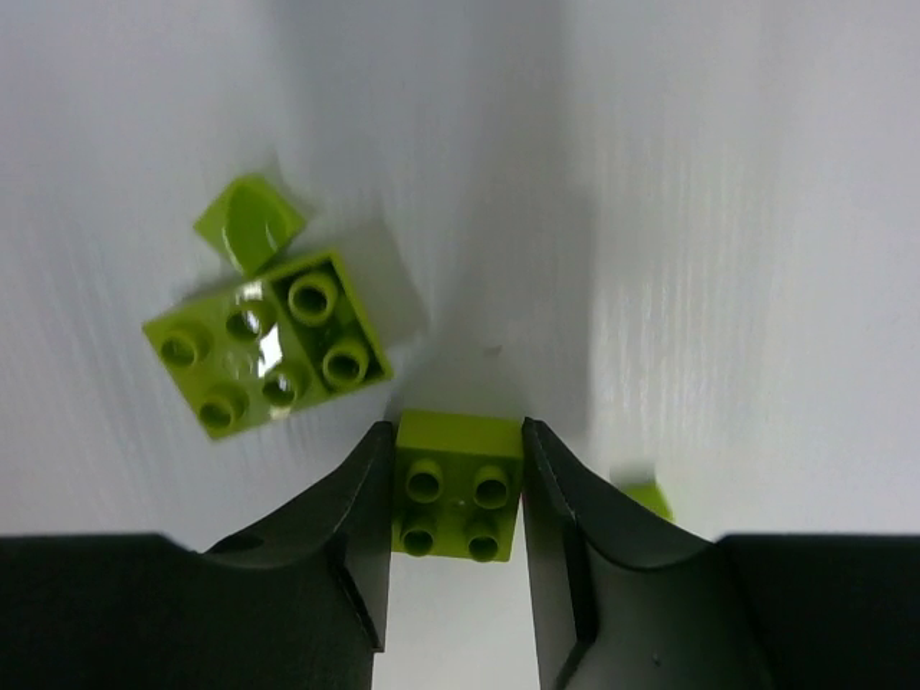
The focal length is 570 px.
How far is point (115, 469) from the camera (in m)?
0.156
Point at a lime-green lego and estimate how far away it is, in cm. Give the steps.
Location: (260, 351)
Edge pixels: (178, 384), (363, 310)
Span in the image = √((363 − 178)² + (384 − 310)²) = 199 px
Real span ≈ 4.5 cm
Distance from the camera = focal length × real span ÷ span in the image = 570 × 4.5 ÷ 199 = 12.9 cm
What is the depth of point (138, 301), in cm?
13.8
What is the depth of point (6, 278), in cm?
13.6
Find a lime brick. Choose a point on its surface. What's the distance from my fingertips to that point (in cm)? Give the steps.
Where the fingertips would meet: pixel (459, 434), depth ≈ 14.9 cm
Lime brick: pixel (247, 223), depth ≈ 12.3 cm
Ahead = object depth − fingertip depth = 12.3 − 14.9 = -2.6 cm
Right of the fingertips ≈ -4.6 cm
Down from the fingertips ≈ -5.0 cm
Total distance = √(ahead² + right² + down²) = √((-2.6)² + (-4.6)² + (-5.0)²) = 7.3 cm
